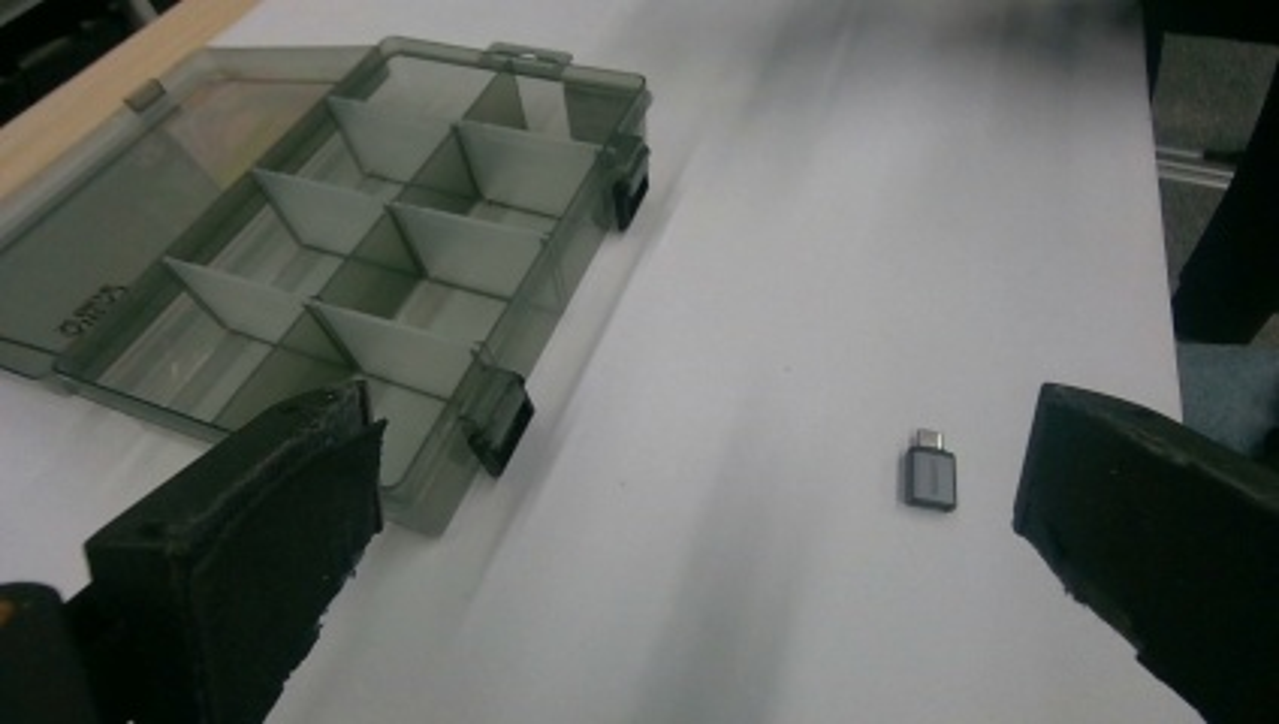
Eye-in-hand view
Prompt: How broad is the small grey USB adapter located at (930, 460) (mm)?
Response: around 15 mm

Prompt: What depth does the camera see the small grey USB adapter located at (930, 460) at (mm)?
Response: around 210 mm

